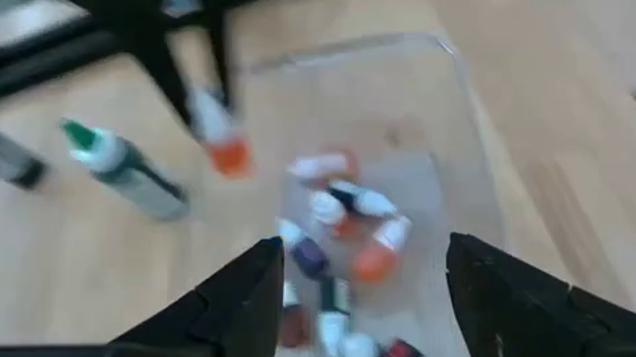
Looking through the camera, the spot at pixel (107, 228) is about 38 centimeters away.
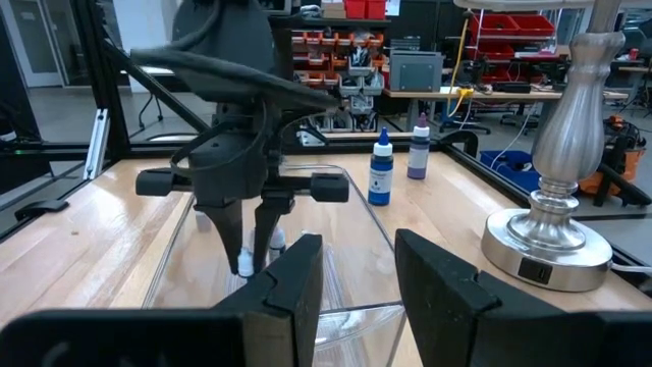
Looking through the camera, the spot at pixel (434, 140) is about 76 centimeters away.
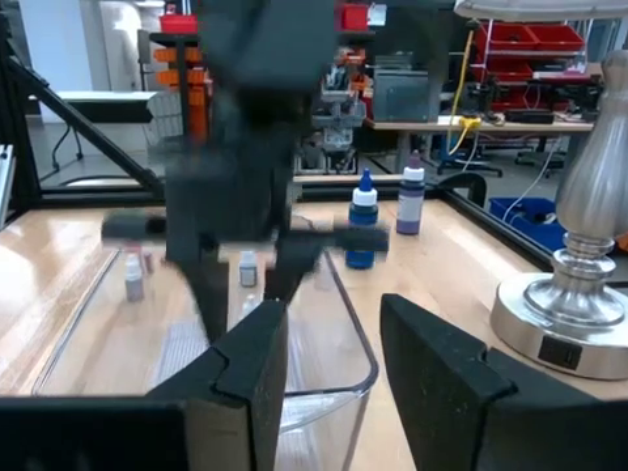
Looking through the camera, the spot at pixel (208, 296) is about 26 centimeters away.
